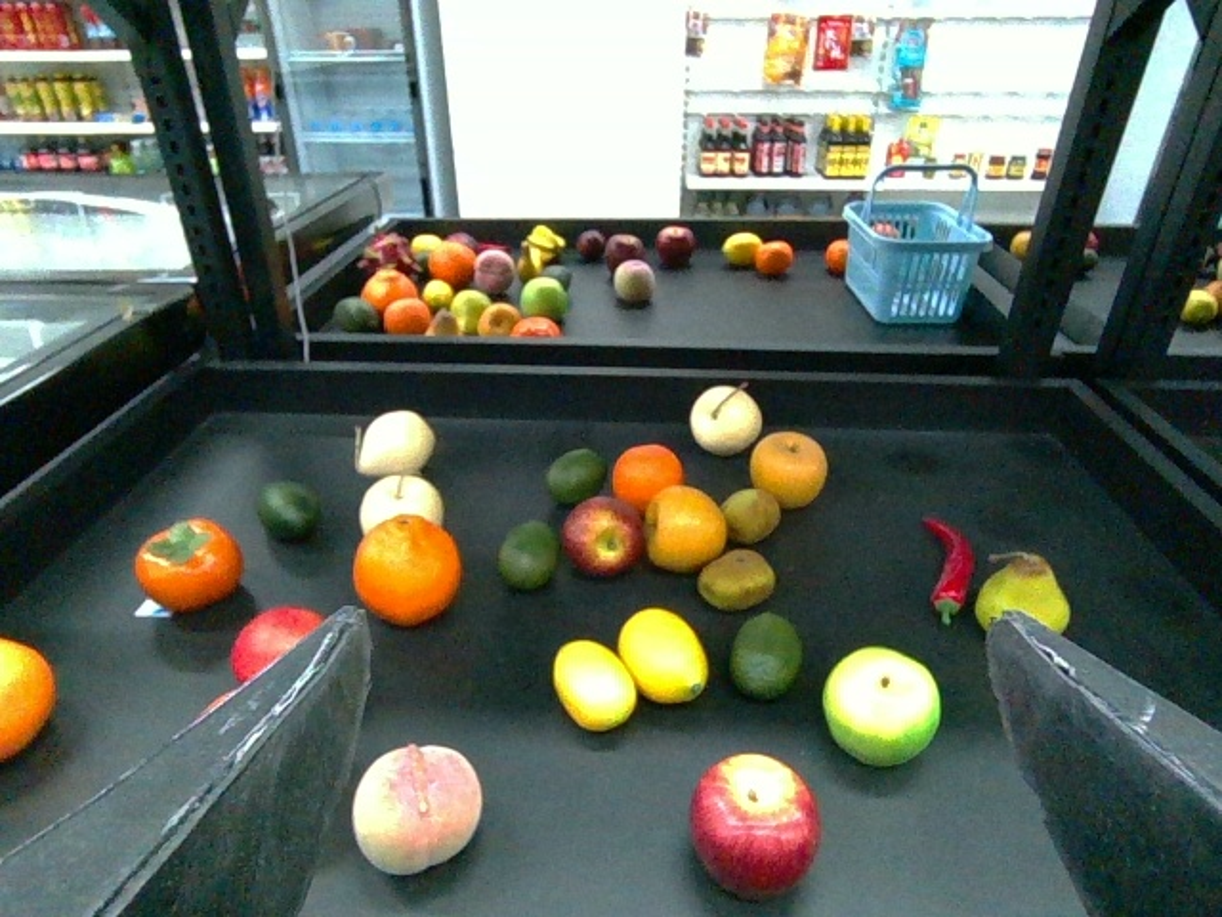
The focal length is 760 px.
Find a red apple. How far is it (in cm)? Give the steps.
Pixel: (755, 824)
Opposite edges: (692, 827), (820, 827)
Apparent size = 820 - 692 = 128 px
Real size ≈ 8.0 cm
Depth = focal length · real size / apparent size = 760 · 8.0 / 128 = 47.5 cm
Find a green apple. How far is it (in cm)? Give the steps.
Pixel: (879, 705)
Opposite edges: (847, 754), (914, 658)
Apparent size = √((914 - 847)² + (754 - 658)²) = 117 px
Real size ≈ 8.9 cm
Depth = focal length · real size / apparent size = 760 · 8.9 / 117 = 57.8 cm
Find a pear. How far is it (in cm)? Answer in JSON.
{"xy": [1026, 591], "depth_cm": 65.7}
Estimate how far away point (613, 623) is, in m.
0.707
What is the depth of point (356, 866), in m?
0.506
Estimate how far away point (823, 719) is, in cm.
61.0
